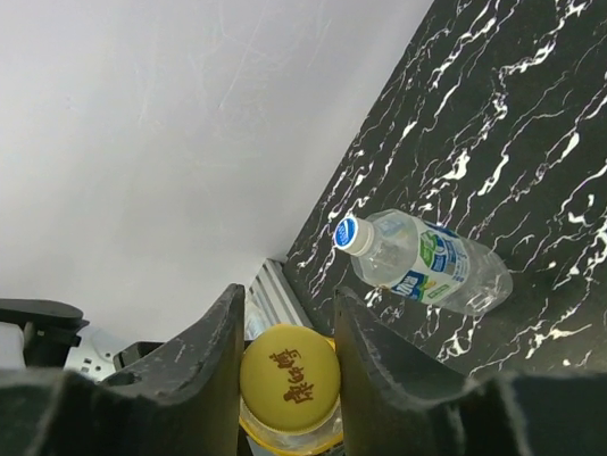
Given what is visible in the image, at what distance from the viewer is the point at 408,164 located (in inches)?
24.69

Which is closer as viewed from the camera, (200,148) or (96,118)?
(96,118)

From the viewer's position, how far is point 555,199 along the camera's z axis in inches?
17.28

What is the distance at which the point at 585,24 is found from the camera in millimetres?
468

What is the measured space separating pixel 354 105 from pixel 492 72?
0.258m

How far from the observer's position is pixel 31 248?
70.5 centimetres

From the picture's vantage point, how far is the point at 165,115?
0.677m

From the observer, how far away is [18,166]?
64.1 centimetres

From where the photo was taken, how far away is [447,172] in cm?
56.5

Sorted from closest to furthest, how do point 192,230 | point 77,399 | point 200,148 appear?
point 77,399 → point 200,148 → point 192,230

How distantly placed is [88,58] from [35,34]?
2.54 inches

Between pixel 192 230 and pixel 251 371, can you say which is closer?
pixel 251 371

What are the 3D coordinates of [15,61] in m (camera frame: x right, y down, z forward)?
(-0.377, -0.217, 0.578)

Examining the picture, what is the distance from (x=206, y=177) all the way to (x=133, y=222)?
0.469 ft

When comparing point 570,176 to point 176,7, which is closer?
point 570,176

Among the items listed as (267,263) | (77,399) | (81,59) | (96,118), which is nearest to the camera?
(77,399)

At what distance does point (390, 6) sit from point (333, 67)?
0.128m

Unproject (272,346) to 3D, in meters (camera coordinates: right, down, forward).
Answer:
(-0.009, 0.033, 0.123)

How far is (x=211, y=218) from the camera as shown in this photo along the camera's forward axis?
2.589 feet

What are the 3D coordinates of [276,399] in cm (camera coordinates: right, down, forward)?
(-0.7, 4.6, 11.7)

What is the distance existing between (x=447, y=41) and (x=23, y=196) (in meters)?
0.662

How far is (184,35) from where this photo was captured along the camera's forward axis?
633 mm

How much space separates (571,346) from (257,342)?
37.0 centimetres
